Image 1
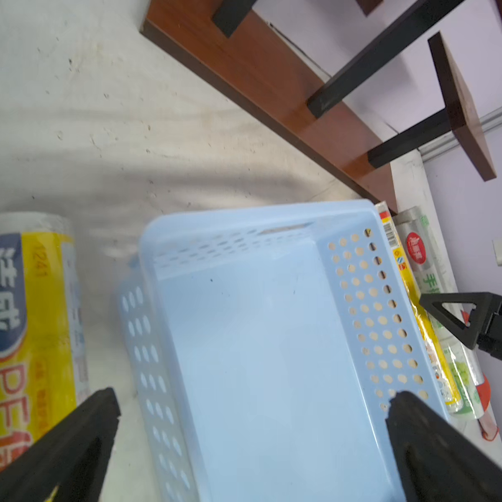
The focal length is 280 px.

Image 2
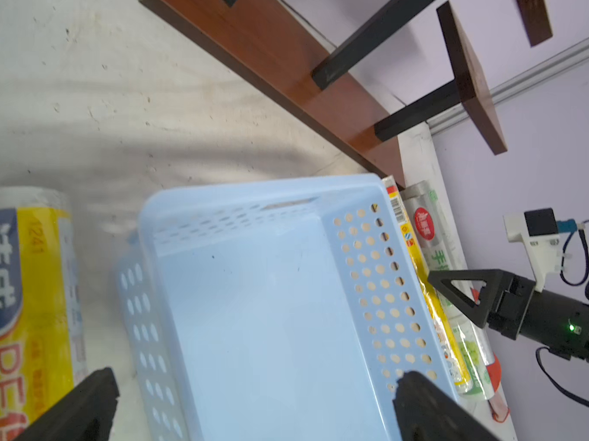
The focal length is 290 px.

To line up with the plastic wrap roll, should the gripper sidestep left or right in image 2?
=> left
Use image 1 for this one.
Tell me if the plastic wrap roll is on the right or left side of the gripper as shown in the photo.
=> left
